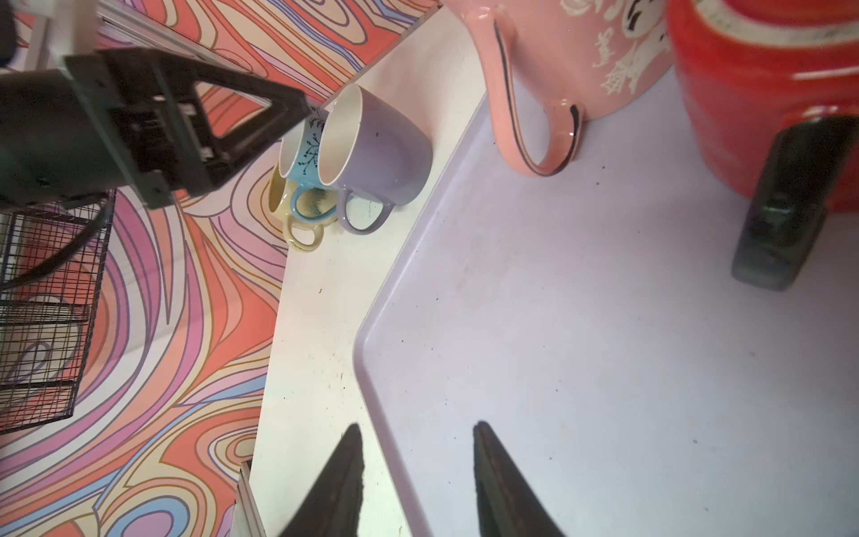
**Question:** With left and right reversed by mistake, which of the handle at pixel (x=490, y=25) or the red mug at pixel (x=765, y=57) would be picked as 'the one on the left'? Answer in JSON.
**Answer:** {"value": "the red mug"}

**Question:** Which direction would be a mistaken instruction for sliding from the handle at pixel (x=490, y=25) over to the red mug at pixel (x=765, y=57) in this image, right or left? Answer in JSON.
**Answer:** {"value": "left"}

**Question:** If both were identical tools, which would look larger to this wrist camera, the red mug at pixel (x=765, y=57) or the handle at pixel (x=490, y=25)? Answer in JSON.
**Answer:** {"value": "the red mug"}

